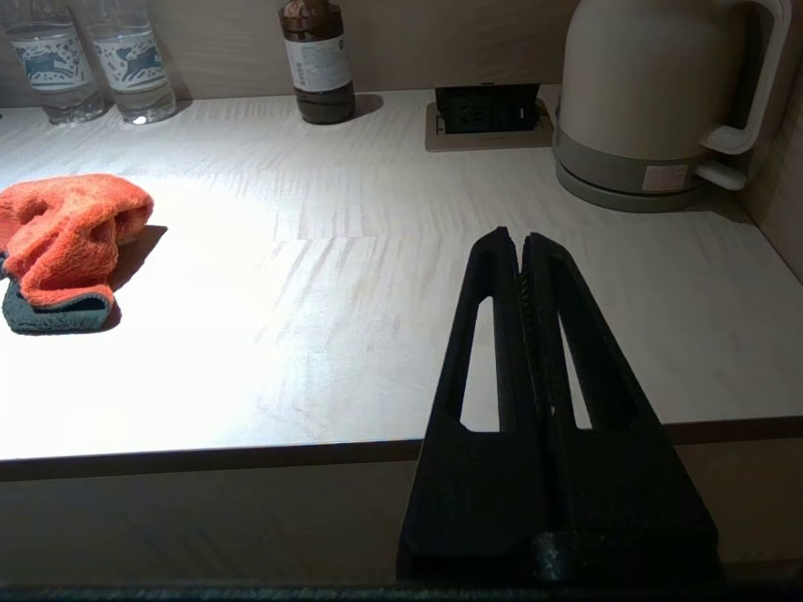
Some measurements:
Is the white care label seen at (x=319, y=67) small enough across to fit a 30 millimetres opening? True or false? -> False
